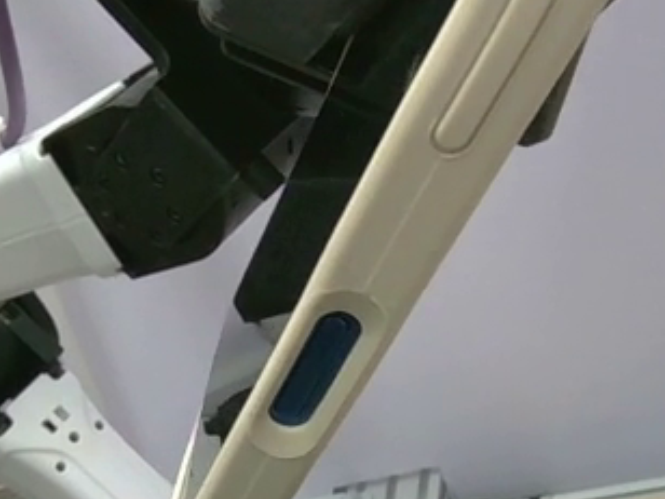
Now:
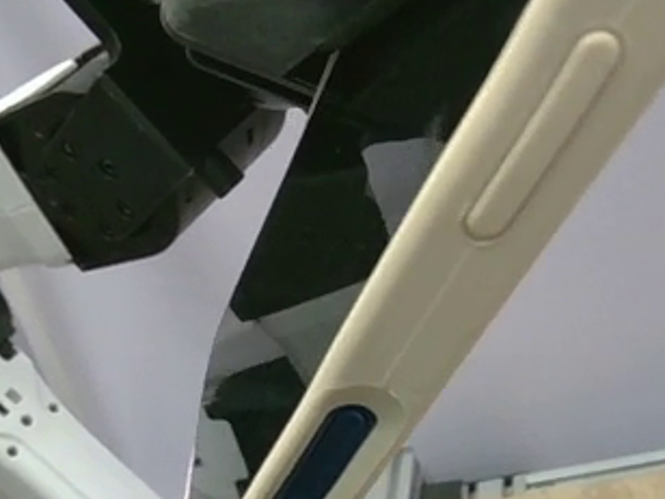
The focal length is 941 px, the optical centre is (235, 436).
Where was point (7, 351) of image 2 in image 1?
[56, 370]
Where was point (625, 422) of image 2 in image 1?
[650, 445]
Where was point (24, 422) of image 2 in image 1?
[72, 438]
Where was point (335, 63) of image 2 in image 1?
moved
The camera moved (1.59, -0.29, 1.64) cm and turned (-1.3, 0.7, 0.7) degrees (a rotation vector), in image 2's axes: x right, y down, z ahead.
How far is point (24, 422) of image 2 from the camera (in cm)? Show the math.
Same point in image 1: (72, 438)
Lens distortion: small
Corrected for the turn = (72, 438) rotated by (1.3, -0.7, -0.7) degrees = (60, 419)
Parallax in x = 60 - 24 = 36 px
Pixels from centre = 60 - 235 = -175 px
Depth = (focal length × move right - pixels from centre × move ahead) / parallax = (941 × 1.59 - (-175) × 1.64) / 36 = (1496.19 - (-287)) / 36 = 1783.19 / 36 = 49.5 cm
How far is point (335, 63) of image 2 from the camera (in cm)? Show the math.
Same point in image 1: it moved, so can't triangulate
Depth ≈ 13.9 cm
